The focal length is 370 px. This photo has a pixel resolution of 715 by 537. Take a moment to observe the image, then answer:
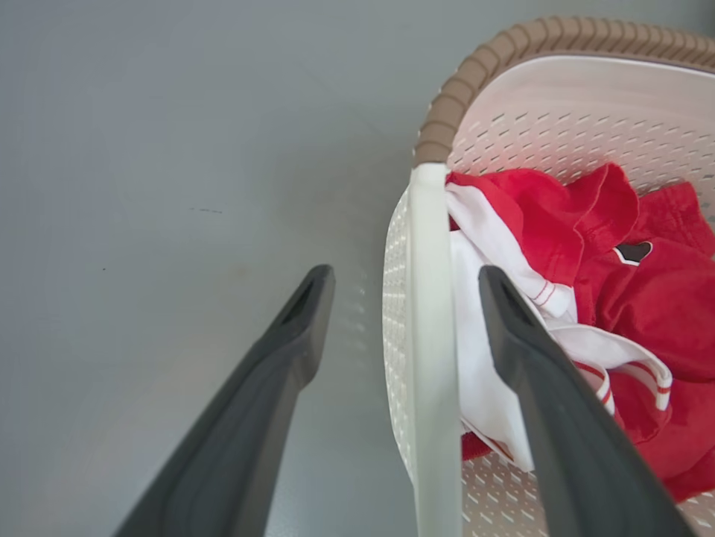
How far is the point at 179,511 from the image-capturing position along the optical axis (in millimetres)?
53

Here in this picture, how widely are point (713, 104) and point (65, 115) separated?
41.2cm

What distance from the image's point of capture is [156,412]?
0.846 feet

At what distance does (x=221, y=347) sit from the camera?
0.859 ft

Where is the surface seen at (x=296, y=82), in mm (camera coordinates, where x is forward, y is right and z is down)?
(277, -47, -142)

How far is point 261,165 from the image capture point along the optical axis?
274mm

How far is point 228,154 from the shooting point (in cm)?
27.6

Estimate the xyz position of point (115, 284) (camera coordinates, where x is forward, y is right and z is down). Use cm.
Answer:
(27.2, -17.2, 1.1)

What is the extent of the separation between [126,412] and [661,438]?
0.320 m

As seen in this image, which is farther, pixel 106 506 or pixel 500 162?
pixel 106 506

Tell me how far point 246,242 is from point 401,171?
12.5cm

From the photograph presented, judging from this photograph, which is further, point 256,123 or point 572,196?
point 256,123

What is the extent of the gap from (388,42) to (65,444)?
36.8cm

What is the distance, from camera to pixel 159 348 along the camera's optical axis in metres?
0.263

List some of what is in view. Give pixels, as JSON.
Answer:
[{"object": "handle bar", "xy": [429, 336]}]

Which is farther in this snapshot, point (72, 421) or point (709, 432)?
point (72, 421)

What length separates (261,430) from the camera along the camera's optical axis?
0.066 metres

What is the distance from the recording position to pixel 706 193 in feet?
0.678
